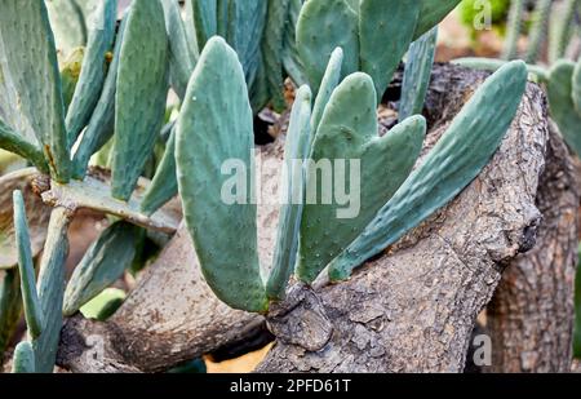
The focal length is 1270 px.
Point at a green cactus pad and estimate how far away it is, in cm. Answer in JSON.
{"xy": [207, 185], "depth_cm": 128.4}
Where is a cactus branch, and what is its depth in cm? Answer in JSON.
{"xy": [26, 269], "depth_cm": 139.8}
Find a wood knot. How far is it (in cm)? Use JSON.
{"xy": [301, 319], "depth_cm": 145.3}
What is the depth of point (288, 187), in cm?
131.6
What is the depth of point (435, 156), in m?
1.523
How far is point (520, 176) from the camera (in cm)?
162.0
